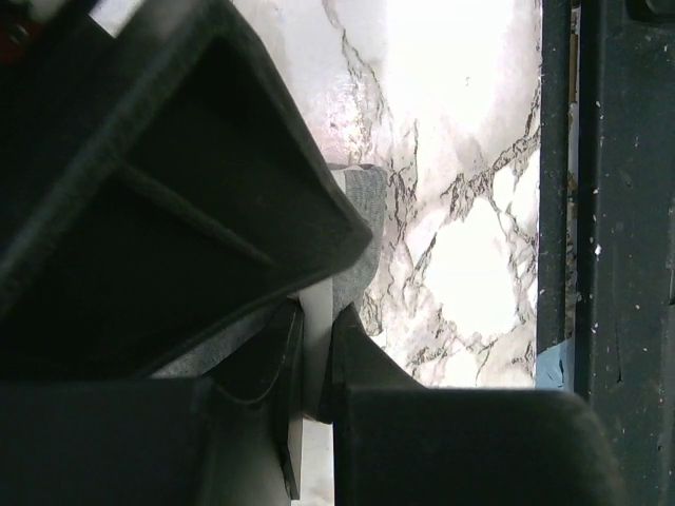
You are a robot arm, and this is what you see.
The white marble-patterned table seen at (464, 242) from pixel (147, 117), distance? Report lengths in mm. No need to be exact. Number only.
141

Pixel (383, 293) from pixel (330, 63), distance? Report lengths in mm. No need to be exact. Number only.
88

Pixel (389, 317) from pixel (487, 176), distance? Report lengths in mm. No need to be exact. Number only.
70

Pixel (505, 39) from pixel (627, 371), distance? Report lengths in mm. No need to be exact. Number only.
163

